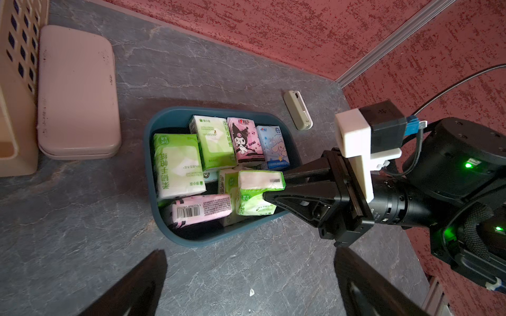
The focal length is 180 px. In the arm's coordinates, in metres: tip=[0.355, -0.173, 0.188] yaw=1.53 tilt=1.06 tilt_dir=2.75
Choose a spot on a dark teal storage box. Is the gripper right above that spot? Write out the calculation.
Dark teal storage box: pixel (171, 120)
Going straight down, the gripper lands at: (178, 257)
Offset right in the image ≈ -0.048 m
Offset up in the image ≈ 0.149 m
Image right, in the arm's axes = (cos(yaw), sin(yaw)) = (cos(1.53), sin(1.53)) = (0.041, 0.999)
Image up, in the arm's axes = (-sin(yaw), cos(yaw)) = (-0.999, 0.041)
Move = offset right * image right + offset up * image up = -0.048 * (0.041, 0.999) + 0.149 * (-0.999, 0.041) = (-0.151, -0.042) m
Target = tip + move = (0.355, -0.173) + (-0.151, -0.042) = (0.204, -0.215) m
Length of the move = sqrt((-0.151)^2 + (-0.042)^2) = 0.157 m
Lined up (within 0.02 m)? 0.157 >= 0.02, so no
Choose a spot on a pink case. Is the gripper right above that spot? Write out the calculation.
Pink case: pixel (78, 127)
Going straight down, the gripper lands at: (178, 257)
Offset right in the image ≈ -0.136 m
Offset up in the image ≈ 0.120 m
Image right, in the arm's axes = (cos(yaw), sin(yaw)) = (cos(1.53), sin(1.53)) = (0.041, 0.999)
Image up, in the arm's axes = (-sin(yaw), cos(yaw)) = (-0.999, 0.041)
Move = offset right * image right + offset up * image up = -0.136 * (0.041, 0.999) + 0.120 * (-0.999, 0.041) = (-0.125, -0.131) m
Target = tip + move = (0.355, -0.173) + (-0.125, -0.131) = (0.230, -0.304) m
Length of the move = sqrt((-0.125)^2 + (-0.131)^2) = 0.181 m
Lined up (within 0.02 m)? 0.181 >= 0.02, so no
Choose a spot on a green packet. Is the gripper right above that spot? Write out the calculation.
Green packet: pixel (257, 181)
Going straight down, the gripper lands at: (178, 257)
Offset right in the image ≈ 0.051 m
Offset up in the image ≈ 0.072 m
Image right, in the arm's axes = (cos(yaw), sin(yaw)) = (cos(1.53), sin(1.53)) = (0.041, 0.999)
Image up, in the arm's axes = (-sin(yaw), cos(yaw)) = (-0.999, 0.041)
Move = offset right * image right + offset up * image up = 0.051 * (0.041, 0.999) + 0.072 * (-0.999, 0.041) = (-0.070, 0.054) m
Target = tip + move = (0.355, -0.173) + (-0.070, 0.054) = (0.285, -0.119) m
Length of the move = sqrt((-0.070)^2 + 0.054^2) = 0.088 m
Lined up (within 0.02 m)? 0.088 >= 0.02, so no
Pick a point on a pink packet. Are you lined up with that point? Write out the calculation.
Pink packet: pixel (250, 157)
Going straight down, the gripper lands at: (178, 257)
Offset right in the image ≈ 0.069 m
Offset up in the image ≈ 0.127 m
Image right, in the arm's axes = (cos(yaw), sin(yaw)) = (cos(1.53), sin(1.53)) = (0.041, 0.999)
Image up, in the arm's axes = (-sin(yaw), cos(yaw)) = (-0.999, 0.041)
Move = offset right * image right + offset up * image up = 0.069 * (0.041, 0.999) + 0.127 * (-0.999, 0.041) = (-0.124, 0.074) m
Target = tip + move = (0.355, -0.173) + (-0.124, 0.074) = (0.231, -0.099) m
Length of the move = sqrt((-0.124)^2 + 0.074^2) = 0.144 m
Lined up (within 0.02 m)? 0.144 >= 0.02, so no
